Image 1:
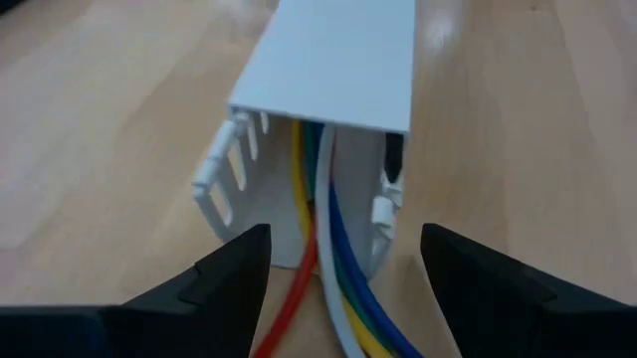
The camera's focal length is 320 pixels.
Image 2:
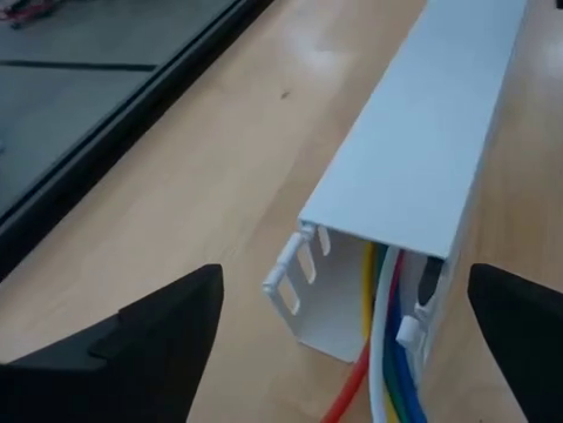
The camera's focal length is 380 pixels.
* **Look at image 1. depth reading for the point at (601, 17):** 21.0 centimeters
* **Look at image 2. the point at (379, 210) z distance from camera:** 11.4 centimeters
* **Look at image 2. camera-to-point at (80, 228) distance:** 22.8 centimeters
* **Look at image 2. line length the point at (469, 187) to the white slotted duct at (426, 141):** 2.4 centimeters
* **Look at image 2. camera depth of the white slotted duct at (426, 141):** 12.6 centimeters
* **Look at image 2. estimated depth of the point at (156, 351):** 7.3 centimeters
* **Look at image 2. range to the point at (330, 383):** 13.5 centimeters
